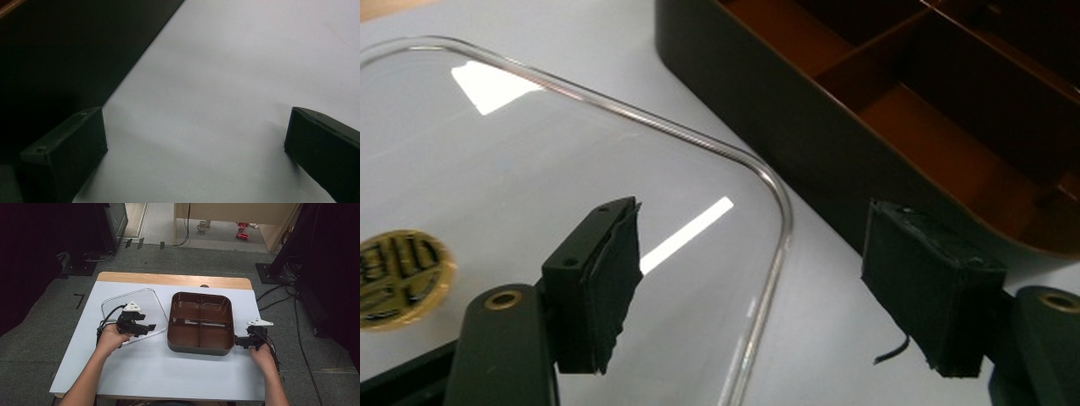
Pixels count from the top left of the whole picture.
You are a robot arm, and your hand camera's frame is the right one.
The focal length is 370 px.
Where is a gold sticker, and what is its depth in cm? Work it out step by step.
Pixel: (398, 276)
Edges: (408, 230), (408, 323)
Size in pixels = 323 - 230 = 93 px
Physical size ≈ 3.1 cm
Distance = focal length · physical size / size in pixels = 370 · 3.1 / 93 = 12.3 cm
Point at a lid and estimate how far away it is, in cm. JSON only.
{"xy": [532, 169], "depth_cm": 18.3}
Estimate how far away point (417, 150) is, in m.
0.179
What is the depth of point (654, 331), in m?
0.154
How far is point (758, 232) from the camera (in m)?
0.183
